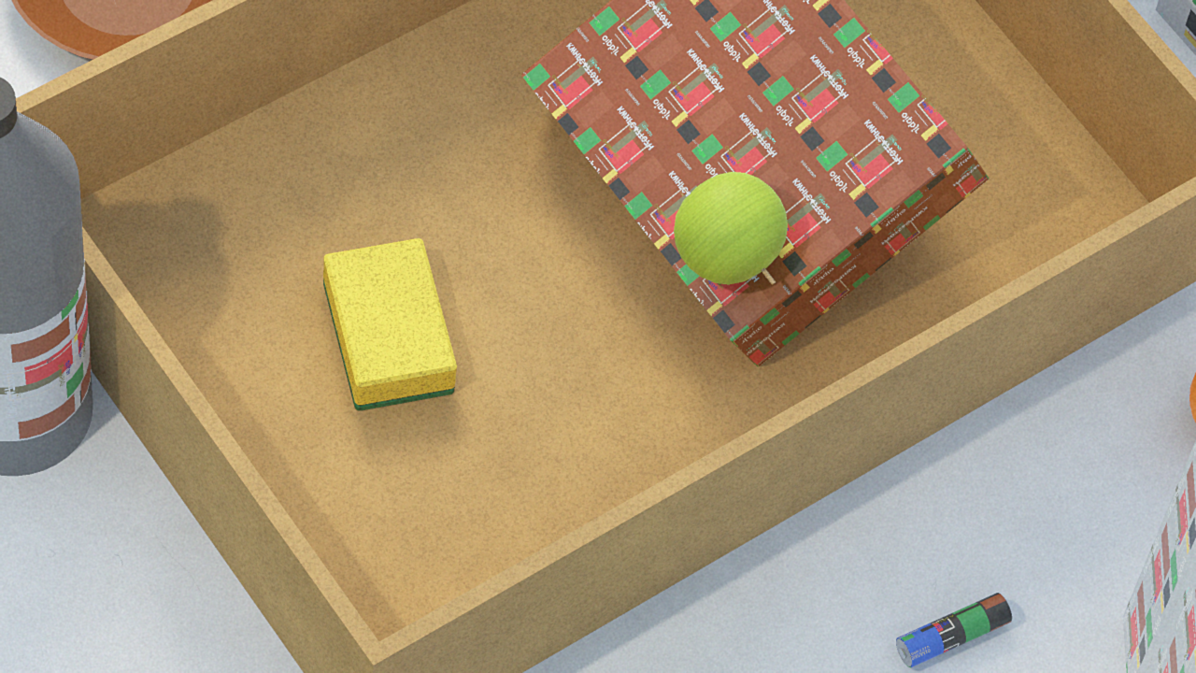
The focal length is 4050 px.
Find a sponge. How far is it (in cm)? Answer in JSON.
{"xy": [389, 324], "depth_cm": 229.6}
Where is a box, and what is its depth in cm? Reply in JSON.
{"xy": [767, 122], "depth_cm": 230.9}
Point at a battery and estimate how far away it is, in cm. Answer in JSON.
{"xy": [954, 630], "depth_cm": 224.1}
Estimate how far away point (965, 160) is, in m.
2.28
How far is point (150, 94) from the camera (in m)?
2.31
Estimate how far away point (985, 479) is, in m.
2.31
